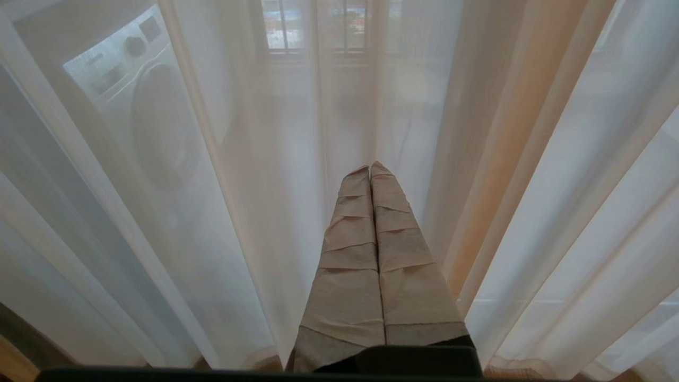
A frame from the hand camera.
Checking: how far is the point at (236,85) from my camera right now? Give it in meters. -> 0.545
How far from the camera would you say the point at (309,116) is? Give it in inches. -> 22.9
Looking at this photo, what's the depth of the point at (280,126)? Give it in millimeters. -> 588
